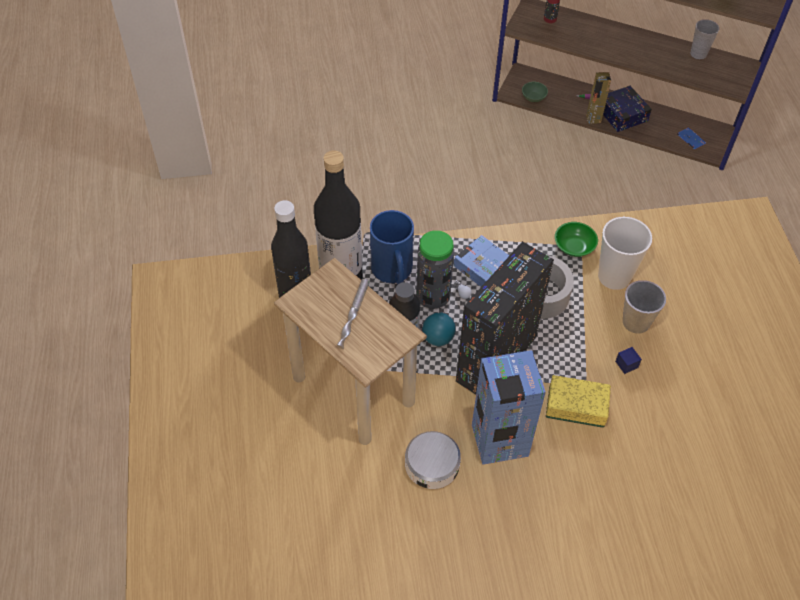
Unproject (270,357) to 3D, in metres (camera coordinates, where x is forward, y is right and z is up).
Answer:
(1.612, -0.216, -0.096)

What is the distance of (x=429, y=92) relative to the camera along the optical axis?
3351 millimetres

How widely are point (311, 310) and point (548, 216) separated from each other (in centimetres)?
173.9

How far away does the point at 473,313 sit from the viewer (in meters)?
1.408

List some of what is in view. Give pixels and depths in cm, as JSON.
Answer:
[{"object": "ball", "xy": [439, 329], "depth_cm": 158.5}, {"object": "box", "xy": [480, 260], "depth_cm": 170.0}]

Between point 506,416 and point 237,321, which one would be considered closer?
point 506,416

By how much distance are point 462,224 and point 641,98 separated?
79.5 cm

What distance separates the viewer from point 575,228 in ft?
5.780

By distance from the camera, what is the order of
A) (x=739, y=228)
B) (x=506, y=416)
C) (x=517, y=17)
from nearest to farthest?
1. (x=506, y=416)
2. (x=739, y=228)
3. (x=517, y=17)

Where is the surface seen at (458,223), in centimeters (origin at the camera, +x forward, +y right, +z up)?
(300.9, 18.2, 23.8)

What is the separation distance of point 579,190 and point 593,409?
168.0 cm

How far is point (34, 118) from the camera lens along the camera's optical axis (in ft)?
10.689

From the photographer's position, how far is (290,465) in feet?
4.915

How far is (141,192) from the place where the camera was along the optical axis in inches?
120.88

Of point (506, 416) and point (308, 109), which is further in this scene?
point (308, 109)

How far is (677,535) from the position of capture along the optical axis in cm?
143.8

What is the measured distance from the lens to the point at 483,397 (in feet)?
4.620

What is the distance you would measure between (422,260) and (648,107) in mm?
1918
